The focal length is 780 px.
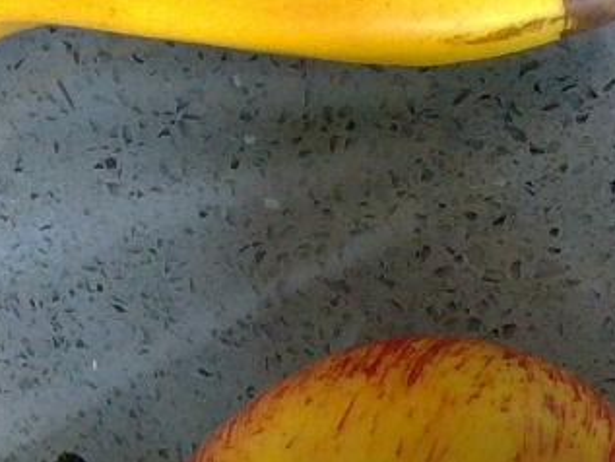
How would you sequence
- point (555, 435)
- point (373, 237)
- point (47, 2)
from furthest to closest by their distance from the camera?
point (373, 237) > point (47, 2) > point (555, 435)

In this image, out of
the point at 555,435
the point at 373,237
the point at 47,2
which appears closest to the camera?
the point at 555,435

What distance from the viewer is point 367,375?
9.1cm

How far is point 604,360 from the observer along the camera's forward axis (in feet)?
0.396

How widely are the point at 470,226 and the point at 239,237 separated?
0.144 feet

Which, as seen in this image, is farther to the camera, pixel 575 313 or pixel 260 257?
pixel 260 257

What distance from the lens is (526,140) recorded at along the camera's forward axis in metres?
0.122

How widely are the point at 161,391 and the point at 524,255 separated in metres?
0.081

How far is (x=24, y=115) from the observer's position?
0.164 m

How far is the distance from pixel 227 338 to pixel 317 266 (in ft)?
0.082

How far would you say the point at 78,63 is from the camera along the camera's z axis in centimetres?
15.5

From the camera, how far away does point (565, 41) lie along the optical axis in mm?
117

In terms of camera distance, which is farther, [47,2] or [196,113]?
[196,113]

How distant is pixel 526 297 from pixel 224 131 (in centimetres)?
6.1

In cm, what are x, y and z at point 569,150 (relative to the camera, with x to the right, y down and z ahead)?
(4.0, -1.2, 11.9)

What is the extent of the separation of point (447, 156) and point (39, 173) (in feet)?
0.285

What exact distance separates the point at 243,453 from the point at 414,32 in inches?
2.14

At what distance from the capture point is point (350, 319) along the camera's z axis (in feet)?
0.456

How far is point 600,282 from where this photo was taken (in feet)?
0.392

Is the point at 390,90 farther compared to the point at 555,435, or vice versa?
the point at 390,90

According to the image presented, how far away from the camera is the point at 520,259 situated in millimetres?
124

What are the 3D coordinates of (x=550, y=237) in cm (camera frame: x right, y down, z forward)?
(3.8, 0.1, 12.2)

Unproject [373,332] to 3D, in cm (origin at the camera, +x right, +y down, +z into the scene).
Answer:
(1.2, 1.8, 13.7)
